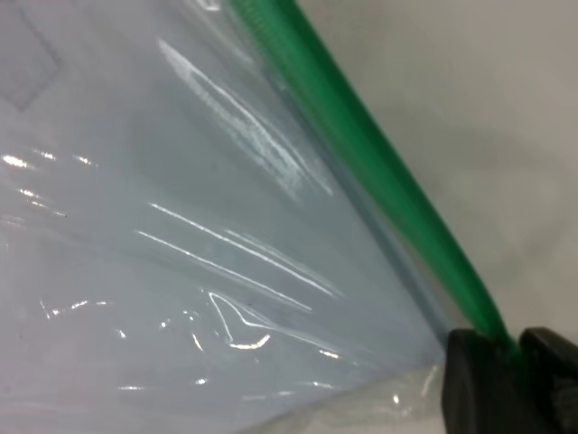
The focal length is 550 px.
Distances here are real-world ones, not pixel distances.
[INFO] the spot at (434, 122) to the spot at (424, 48) straight line: 0.026 m
[INFO] range the spot at (564, 101) to the spot at (455, 14): 0.045 m
[INFO] farther from camera (the spot at (434, 122) vs the spot at (490, 374)): the spot at (434, 122)
[INFO] depth of the spot at (564, 101): 0.164 m
[INFO] the spot at (574, 51) observed depth: 0.168 m
[INFO] estimated depth of the spot at (455, 14): 0.180 m
[INFO] depth to the spot at (412, 55): 0.178 m
